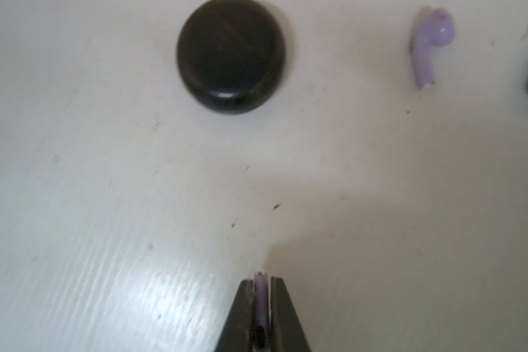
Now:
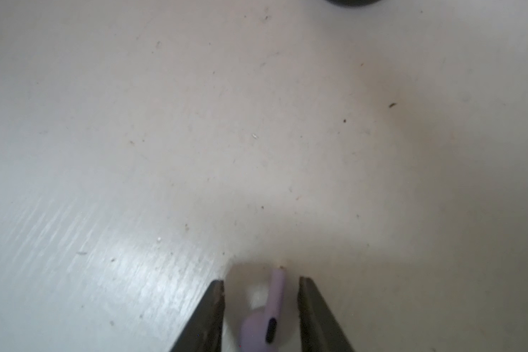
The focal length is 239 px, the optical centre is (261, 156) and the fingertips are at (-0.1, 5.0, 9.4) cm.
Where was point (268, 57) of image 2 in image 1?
[159, 165]
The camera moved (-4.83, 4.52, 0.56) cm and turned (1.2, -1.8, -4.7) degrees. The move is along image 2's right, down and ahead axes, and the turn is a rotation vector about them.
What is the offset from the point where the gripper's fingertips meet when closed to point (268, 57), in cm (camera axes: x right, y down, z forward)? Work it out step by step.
In image 1: (159, 165)
Lens distortion: small
With the camera's turn undone = (159, 165) rotated by (-1.2, 1.8, 4.7) degrees = (167, 162)
Parallax in y = 162 − 57 = 105 px
Pixels from centre = 162 − 156 = 6 px
Depth = (focal length × move down − pixels from centre × move ahead) ÷ parallax = (239 × 4.52 − 6 × 0.56) ÷ 105 = (1080.28 − 3.36) ÷ 105 = 1076.92 ÷ 105 = 10.3 cm
Right of the camera ≈ 0.3 cm
Down from the camera ≈ -4.0 cm
From the fingertips = (right, down, depth) − fingertips = (0.3, -4.0, 10.3) − (-0.1, 5.0, 9.4) = (0.4, -9.0, 0.9) cm
Between the fingers? no
